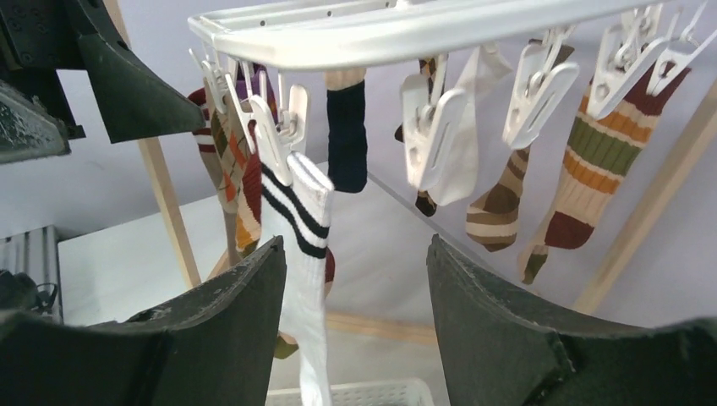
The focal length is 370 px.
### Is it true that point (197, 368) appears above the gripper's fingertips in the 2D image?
No.

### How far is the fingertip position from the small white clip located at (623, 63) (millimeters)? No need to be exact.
The gap between the jaw tips and the small white clip located at (623, 63) is about 237 mm.

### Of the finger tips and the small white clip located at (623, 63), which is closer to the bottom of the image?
The finger tips are closer to the bottom edge than the small white clip located at (623, 63).

